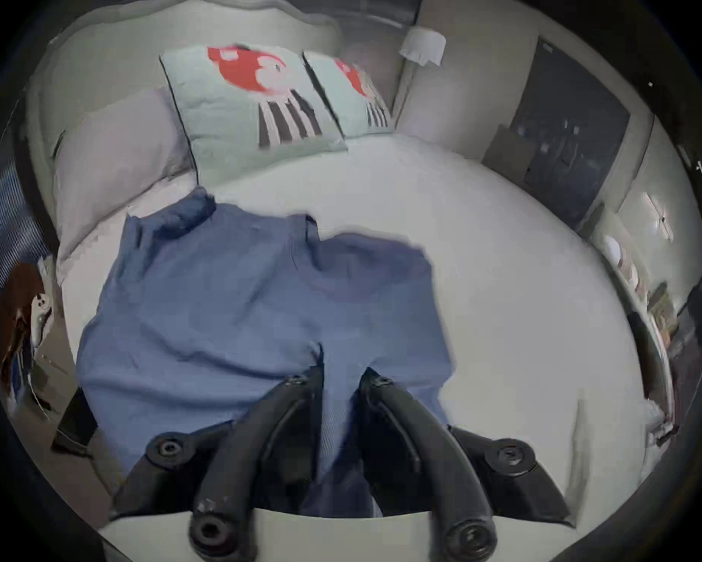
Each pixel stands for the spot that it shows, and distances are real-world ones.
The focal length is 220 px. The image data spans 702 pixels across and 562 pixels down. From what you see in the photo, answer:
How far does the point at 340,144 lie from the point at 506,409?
650 mm

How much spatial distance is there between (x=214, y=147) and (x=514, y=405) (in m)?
0.589

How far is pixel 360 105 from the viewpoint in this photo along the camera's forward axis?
2.073 feet

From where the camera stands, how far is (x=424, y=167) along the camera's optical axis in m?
0.588

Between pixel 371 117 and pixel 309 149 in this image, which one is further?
pixel 371 117

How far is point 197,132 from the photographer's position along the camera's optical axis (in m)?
0.265

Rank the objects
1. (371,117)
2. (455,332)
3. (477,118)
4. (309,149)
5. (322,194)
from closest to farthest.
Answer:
(455,332) < (322,194) < (309,149) < (371,117) < (477,118)

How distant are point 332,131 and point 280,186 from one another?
257 millimetres

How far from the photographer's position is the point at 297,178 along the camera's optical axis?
37.5cm

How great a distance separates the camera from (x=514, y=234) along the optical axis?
0.442m

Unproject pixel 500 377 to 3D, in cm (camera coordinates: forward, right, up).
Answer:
(19.1, 17.0, -11.0)

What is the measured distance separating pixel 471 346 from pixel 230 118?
1.716 feet

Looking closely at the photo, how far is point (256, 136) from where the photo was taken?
32.3cm

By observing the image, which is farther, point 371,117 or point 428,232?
point 371,117

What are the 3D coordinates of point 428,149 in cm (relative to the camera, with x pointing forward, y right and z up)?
(83.2, 36.2, 60.4)

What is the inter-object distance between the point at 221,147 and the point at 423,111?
2.593 m

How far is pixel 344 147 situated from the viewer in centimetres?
54.0

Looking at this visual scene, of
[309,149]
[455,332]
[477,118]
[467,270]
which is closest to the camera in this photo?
[455,332]

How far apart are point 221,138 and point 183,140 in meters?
0.110

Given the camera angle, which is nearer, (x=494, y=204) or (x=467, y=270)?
(x=467, y=270)

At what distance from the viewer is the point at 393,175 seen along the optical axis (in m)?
0.475

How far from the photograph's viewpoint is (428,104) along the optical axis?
5.987 feet

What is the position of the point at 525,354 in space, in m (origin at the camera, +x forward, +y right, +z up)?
(0.217, 0.235, -0.099)
